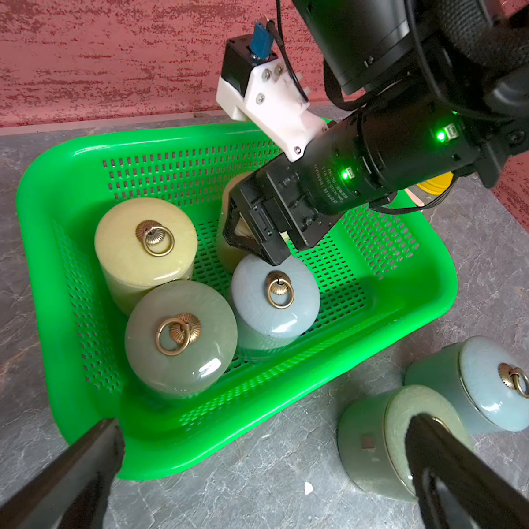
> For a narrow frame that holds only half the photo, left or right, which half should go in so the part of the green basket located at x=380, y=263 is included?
Right
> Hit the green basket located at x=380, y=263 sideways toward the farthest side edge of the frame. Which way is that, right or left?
Left
